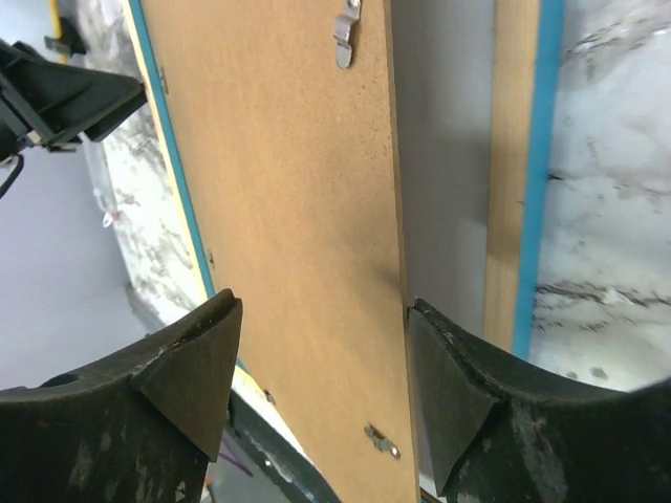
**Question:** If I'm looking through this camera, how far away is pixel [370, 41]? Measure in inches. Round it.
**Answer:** Depth: 5 in.

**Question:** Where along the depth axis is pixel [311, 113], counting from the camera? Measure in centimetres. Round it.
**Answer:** The depth is 17 cm.

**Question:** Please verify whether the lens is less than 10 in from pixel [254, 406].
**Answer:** no

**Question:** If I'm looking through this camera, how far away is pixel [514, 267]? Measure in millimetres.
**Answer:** I'd estimate 173 mm.

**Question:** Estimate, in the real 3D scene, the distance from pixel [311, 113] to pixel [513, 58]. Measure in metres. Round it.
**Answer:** Looks like 0.08 m.

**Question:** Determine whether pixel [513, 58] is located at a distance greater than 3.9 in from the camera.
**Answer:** yes

